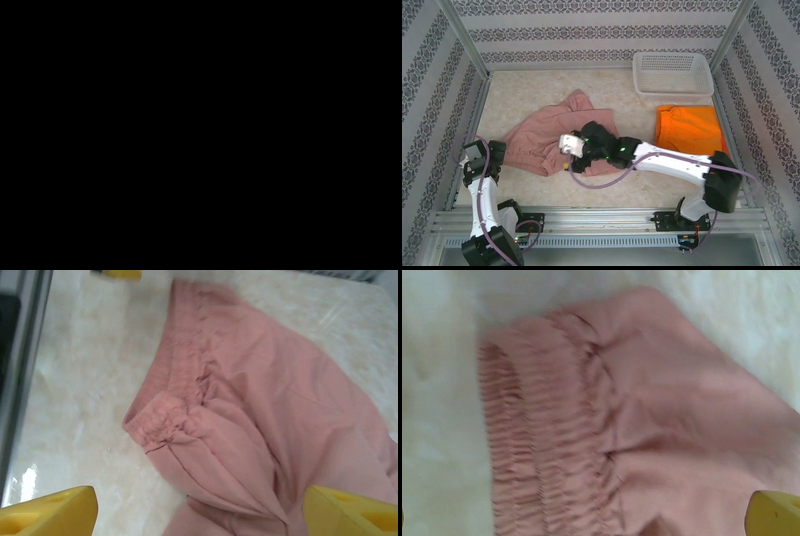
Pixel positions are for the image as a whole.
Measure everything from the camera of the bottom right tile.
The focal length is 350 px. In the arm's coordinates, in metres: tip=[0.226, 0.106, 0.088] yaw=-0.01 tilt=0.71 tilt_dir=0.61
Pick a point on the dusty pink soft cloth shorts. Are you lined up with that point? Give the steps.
Dusty pink soft cloth shorts: at (683, 447)
Going straight down, the gripper lands at: (474, 445)
Gap right in the picture: about 0.099 m
Gap up in the picture: about -0.008 m
Picture right, in the arm's axes = (cos(yaw), sin(yaw)) = (cos(-0.01), sin(-0.01)) = (1.000, -0.010)
Picture up, in the arm's axes = (-sin(yaw), cos(yaw)) = (0.010, 1.000)
Move = gap right * picture right + gap up * picture up = 0.099 * (1.000, -0.010) + (-0.008) * (0.010, 1.000) = (0.099, -0.009) m
Target = tip + move = (0.226, 0.106) + (0.099, -0.009) = (0.325, 0.097) m
Distance to move = sqrt(0.099^2 + (-0.009)^2) = 0.099 m
Lined up (within 0.02 m)? 0.099 >= 0.02, so no
